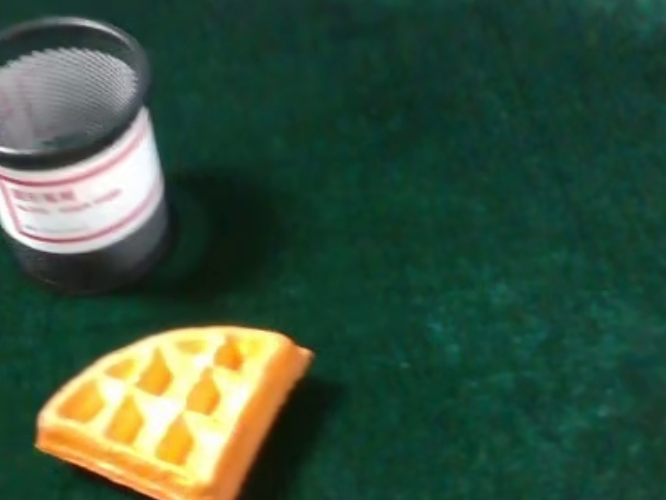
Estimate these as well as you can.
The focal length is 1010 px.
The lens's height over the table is 37.7 cm.
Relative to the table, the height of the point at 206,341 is 3.6 cm.
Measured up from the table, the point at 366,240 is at 0.0 cm.
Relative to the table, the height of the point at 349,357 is 0.0 cm.
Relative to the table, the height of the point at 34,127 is 4.5 cm.
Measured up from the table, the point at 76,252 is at 3.1 cm.
